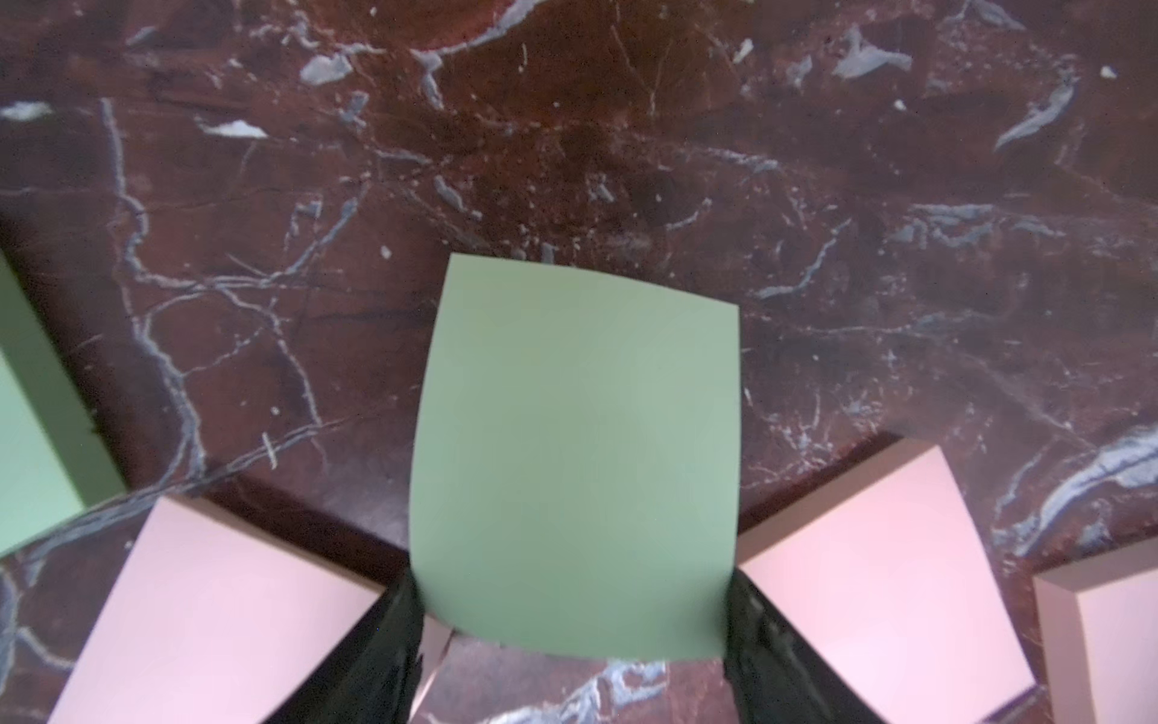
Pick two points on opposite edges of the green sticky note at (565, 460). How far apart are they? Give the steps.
True span ≈ 7.5 cm
Opposite edges: (415, 443), (738, 481)
Span in pixels = √((738 − 415)² + (481 − 443)²) = 325 px
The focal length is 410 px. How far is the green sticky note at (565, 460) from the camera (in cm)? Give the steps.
Depth = focal length × true span ÷ span in pixels = 410 × 7.5 ÷ 325 = 9.5 cm
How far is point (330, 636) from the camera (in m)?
0.102
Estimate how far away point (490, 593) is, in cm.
9.1
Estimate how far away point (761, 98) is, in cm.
12.1
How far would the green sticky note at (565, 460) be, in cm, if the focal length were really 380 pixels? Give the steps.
Depth = focal length × true span ÷ span in pixels = 380 × 7.5 ÷ 325 = 8.8 cm
